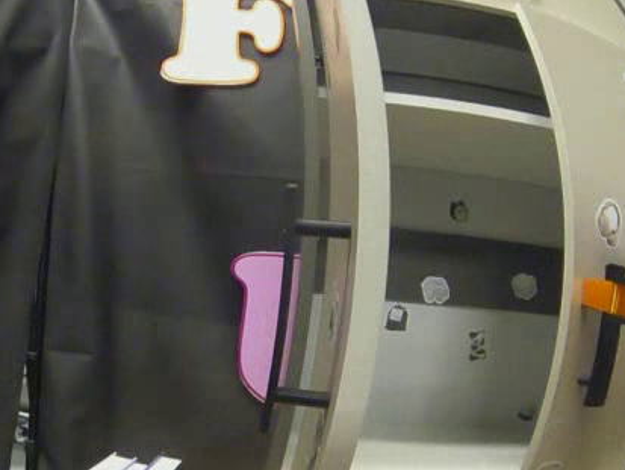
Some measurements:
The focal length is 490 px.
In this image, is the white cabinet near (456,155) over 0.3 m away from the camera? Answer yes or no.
Yes.
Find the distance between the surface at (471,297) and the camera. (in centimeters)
The camera is 74.8 cm from the surface at (471,297).
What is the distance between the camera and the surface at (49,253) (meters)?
The depth is 0.698 m.
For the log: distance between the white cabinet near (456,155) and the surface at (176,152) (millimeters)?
About 455 mm, straight-line.
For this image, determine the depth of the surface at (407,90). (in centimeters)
About 78.4 cm from the camera.
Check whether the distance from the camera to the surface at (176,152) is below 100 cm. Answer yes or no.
Yes.
